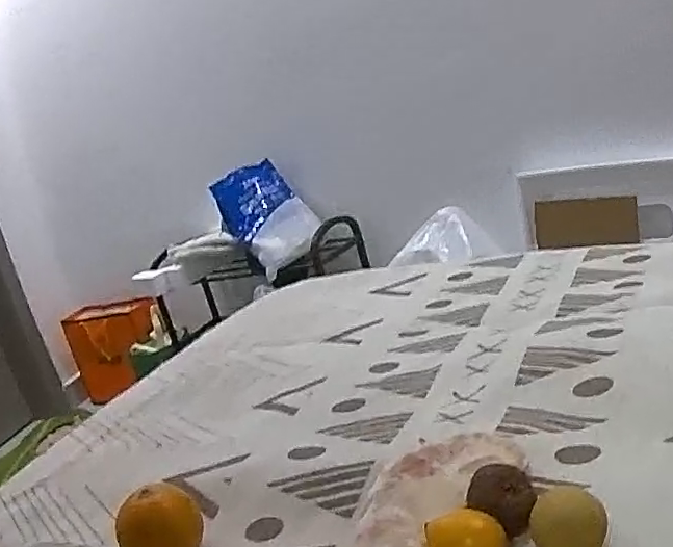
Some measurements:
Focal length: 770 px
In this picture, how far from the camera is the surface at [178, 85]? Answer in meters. Measured from the camera, the surface at [178, 85] is 2.261 m away.
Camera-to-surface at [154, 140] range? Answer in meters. Measured from the camera, the surface at [154, 140] is 2.380 m away.
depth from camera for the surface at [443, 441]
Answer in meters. The surface at [443, 441] lies at roughly 0.305 m from the camera.
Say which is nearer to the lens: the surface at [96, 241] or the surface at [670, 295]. Depth-wise, of the surface at [96, 241] and the surface at [670, 295], the nearer is the surface at [670, 295].
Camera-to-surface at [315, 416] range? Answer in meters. The surface at [315, 416] sits 0.398 m from the camera.
